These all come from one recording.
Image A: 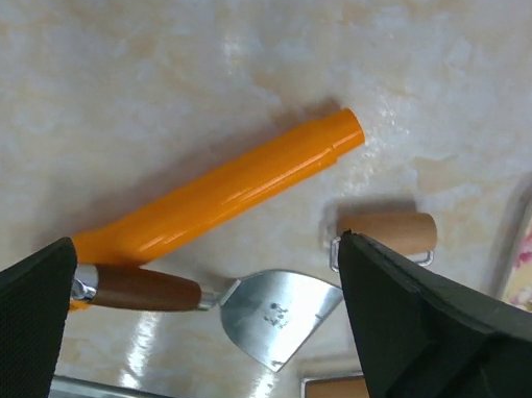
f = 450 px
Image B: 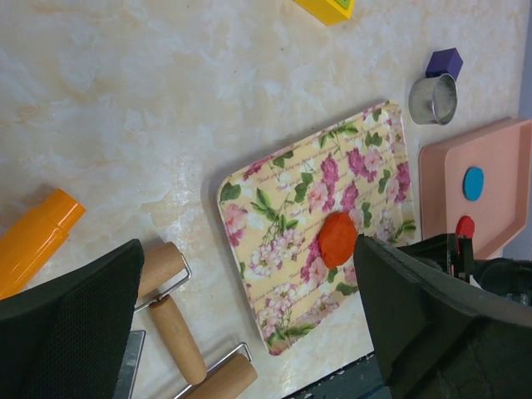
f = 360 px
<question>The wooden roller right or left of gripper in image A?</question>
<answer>right</answer>
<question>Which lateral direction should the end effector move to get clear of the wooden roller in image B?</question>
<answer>right</answer>
